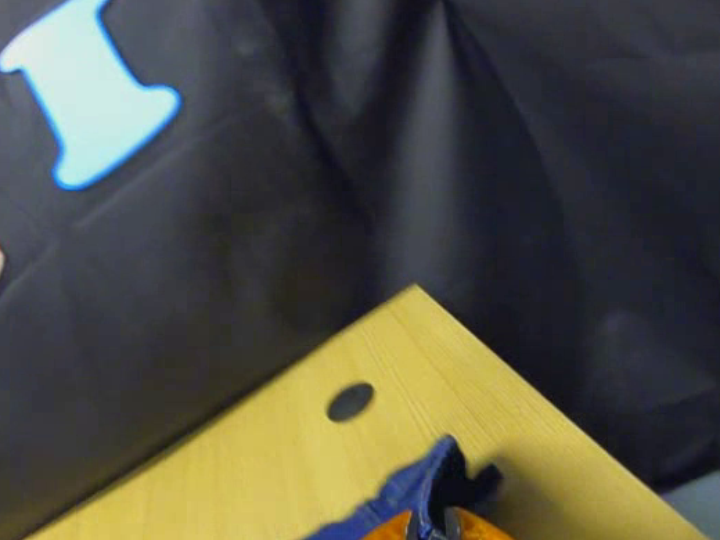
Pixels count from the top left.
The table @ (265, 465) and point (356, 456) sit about 11 cm from each other.
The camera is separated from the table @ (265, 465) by 37 cm.
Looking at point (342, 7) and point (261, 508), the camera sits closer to point (261, 508).
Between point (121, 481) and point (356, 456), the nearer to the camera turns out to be point (356, 456).
